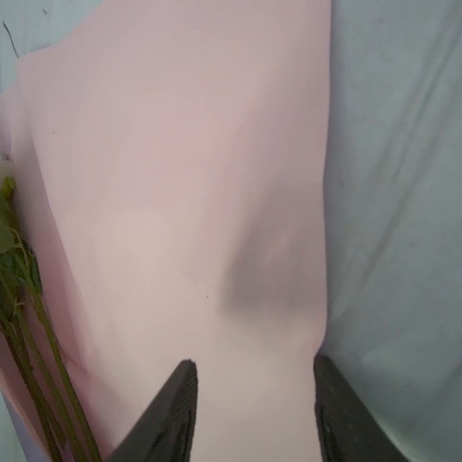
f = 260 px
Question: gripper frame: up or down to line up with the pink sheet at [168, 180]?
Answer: up

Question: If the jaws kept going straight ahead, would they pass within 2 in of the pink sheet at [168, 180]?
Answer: no

